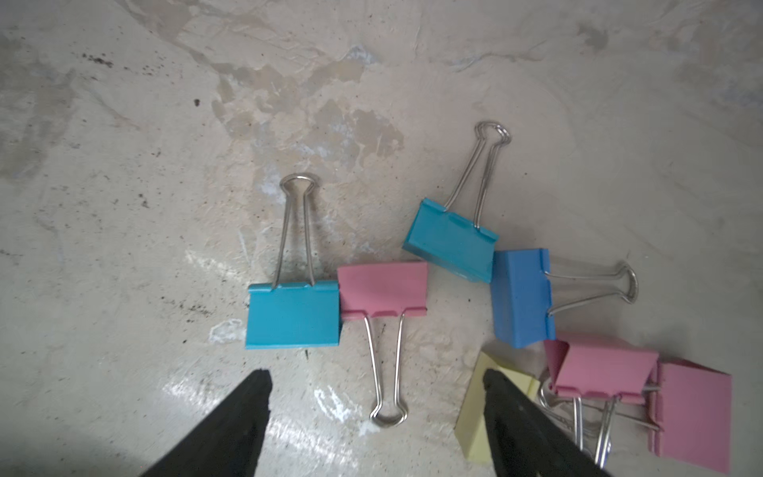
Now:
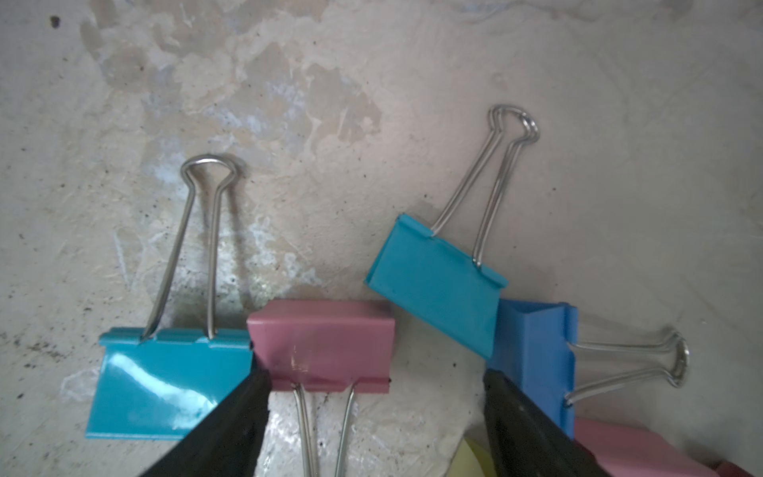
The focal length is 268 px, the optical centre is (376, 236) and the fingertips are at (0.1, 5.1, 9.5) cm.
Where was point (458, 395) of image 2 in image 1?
[474, 321]
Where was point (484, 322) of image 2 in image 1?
[485, 265]
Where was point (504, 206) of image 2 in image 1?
[492, 188]
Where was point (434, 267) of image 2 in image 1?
[448, 230]
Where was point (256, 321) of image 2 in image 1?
[341, 270]
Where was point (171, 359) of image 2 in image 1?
[291, 299]
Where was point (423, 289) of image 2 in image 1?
[443, 244]
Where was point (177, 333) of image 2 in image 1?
[291, 284]
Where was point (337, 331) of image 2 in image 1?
[391, 273]
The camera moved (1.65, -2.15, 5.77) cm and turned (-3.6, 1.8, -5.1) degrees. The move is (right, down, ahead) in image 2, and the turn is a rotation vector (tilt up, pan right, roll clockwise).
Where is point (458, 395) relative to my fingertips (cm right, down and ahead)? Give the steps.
In image 1: (474, 321)
Lens distortion: small
With the camera's turn undone = (474, 321) rotated by (3.6, -1.8, 5.1) degrees = (456, 310)
Parallax in y = 310 − 395 = -85 px
Pixels from centre = 310 − 236 = 74 px
Depth = (focal length × move down − pixels from centre × move ahead) / parallax = (268 × (-2.15) − 74 × 5.77) / (-85) = (-576.2 − 426.98) / (-85) = -1003.18 / (-85) = 11.8 cm
Right of the camera ≈ 3.6 cm
Down from the camera ≈ 6.5 cm
Offset = (right, down, depth) − fingertips = (3.6, 6.5, 11.8) − (0.1, 5.1, 9.5) = (3.5, 1.4, 2.3) cm
Between the fingers? no
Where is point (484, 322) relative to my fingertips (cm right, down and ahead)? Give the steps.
In image 1: (485, 265)
Lens distortion: small
With the camera's turn undone = (485, 265) rotated by (3.6, -1.8, 5.1) degrees = (473, 257)
Parallax in y = 257 − 322 = -65 px
Pixels from centre = 257 − 236 = 21 px
Depth = (focal length × move down − pixels from centre × move ahead) / parallax = (268 × (-2.15) − 21 × 5.77) / (-65) = (-576.2 − 121.17) / (-65) = -697.37 / (-65) = 10.7 cm
Right of the camera ≈ 4.3 cm
Down from the camera ≈ 3.2 cm
Offset = (right, down, depth) − fingertips = (4.3, 3.2, 10.7) − (0.1, 5.1, 9.5) = (4.2, -1.9, 1.2) cm
Between the fingers? no
